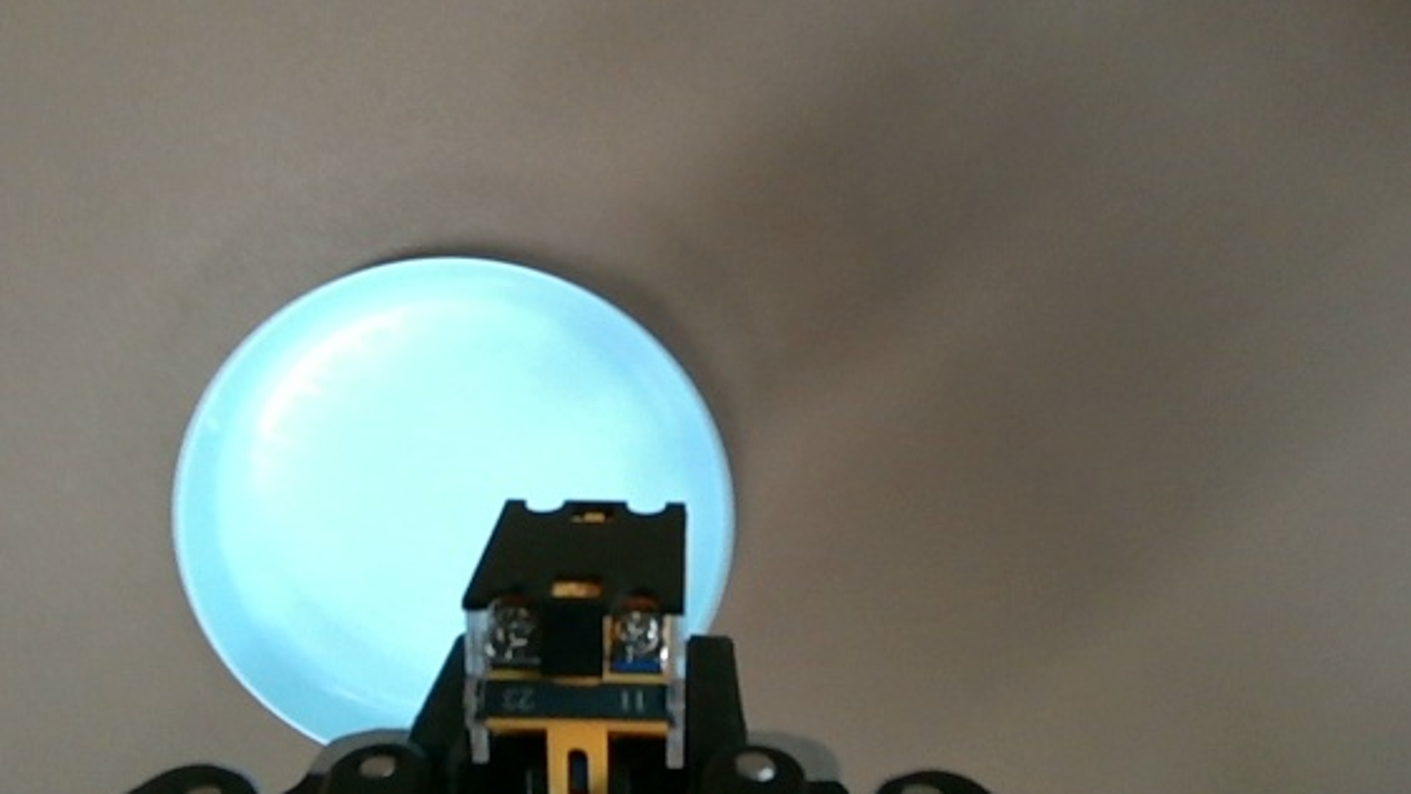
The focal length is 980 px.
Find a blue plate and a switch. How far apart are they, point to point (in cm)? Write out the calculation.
Blue plate: at (367, 471), depth ≈ 33.2 cm
Switch: at (581, 609), depth ≈ 11.6 cm
Offset in the image plane ≈ 8.9 cm
Depth offset = 33.2 − 11.6 = 21.6 cm
Straight-line distance = √(offset in the image plane² + depth offset²) = √(8.9² + 21.6²) = 23.4 cm
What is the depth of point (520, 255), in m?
0.33
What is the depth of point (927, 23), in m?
0.32
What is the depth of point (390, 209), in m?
0.32
